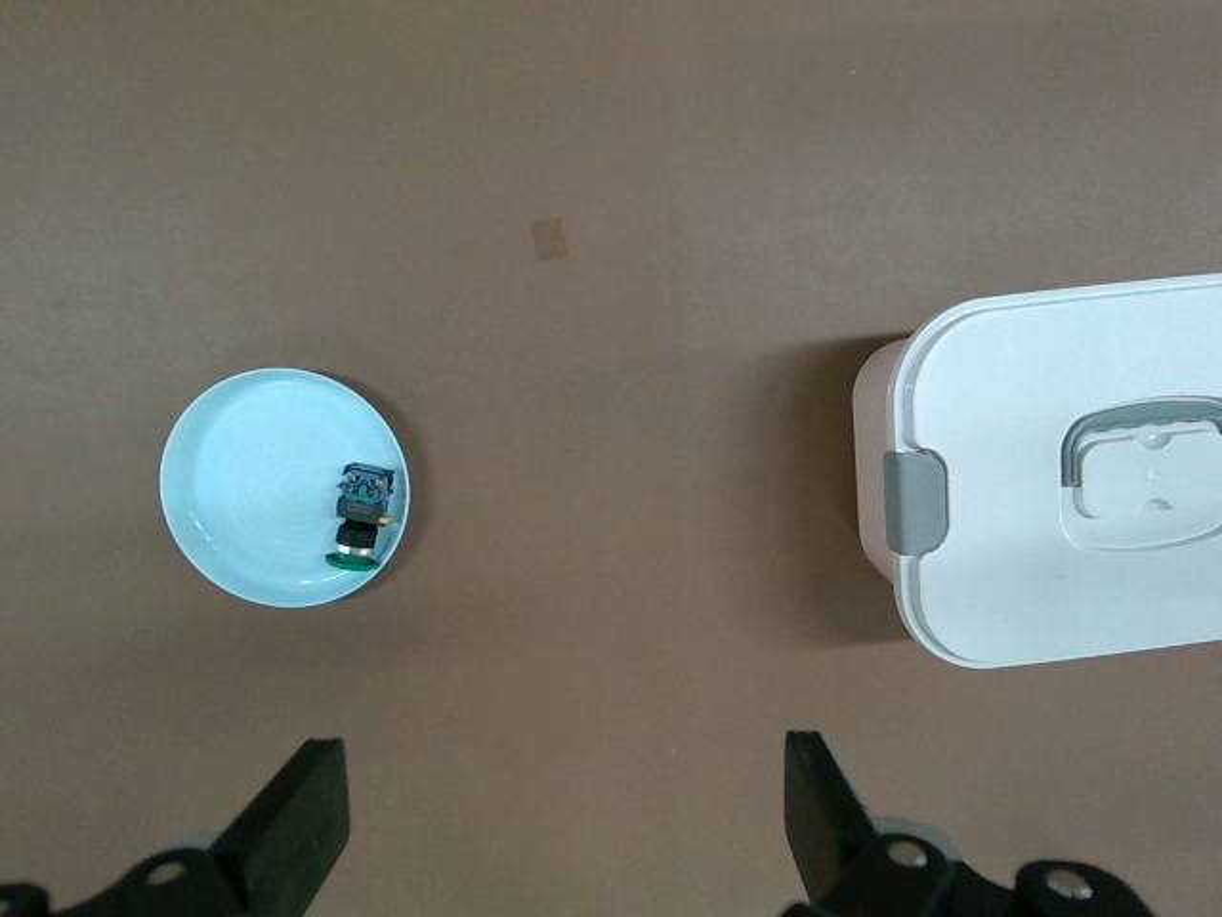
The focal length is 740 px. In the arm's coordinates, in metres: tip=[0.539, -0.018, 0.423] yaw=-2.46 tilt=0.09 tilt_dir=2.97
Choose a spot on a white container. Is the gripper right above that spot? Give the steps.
White container: at (1041, 428)
Spot straight below the gripper: (571, 460)
Error right in the picture: about 0.291 m
Error up in the picture: about 0.033 m
Picture right, in the arm's axes = (cos(yaw), sin(yaw)) = (cos(-2.46), sin(-2.46)) = (-0.777, -0.630)
Picture up, in the arm's axes = (-sin(yaw), cos(yaw)) = (0.630, -0.777)
Move = error right * picture right + error up * picture up = 0.291 * (-0.777, -0.630) + 0.033 * (0.630, -0.777) = (-0.205, -0.209) m
Target = tip + move = (0.539, -0.018) + (-0.205, -0.209) = (0.334, -0.227) m
Length of the move = sqrt((-0.205)^2 + (-0.209)^2) = 0.293 m
Lined up (within 0.02 m)? 0.293 >= 0.02, so no
